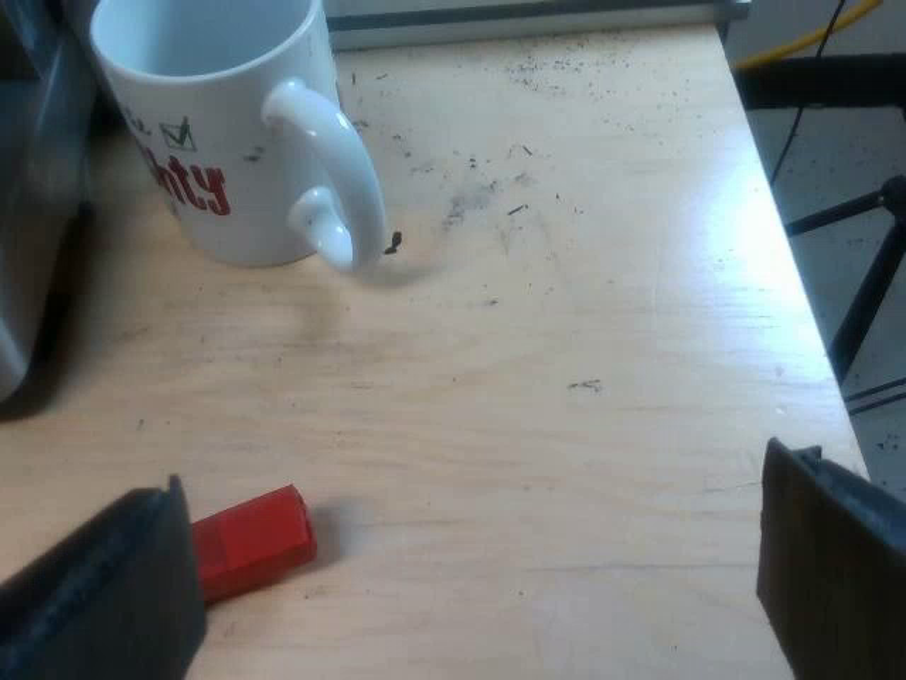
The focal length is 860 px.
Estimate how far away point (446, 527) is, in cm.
29.2
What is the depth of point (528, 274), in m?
0.354
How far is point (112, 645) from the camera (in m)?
0.085
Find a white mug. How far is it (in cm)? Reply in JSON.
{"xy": [224, 85], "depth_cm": 28.5}
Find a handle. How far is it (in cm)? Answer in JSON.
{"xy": [350, 244], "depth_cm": 33.5}
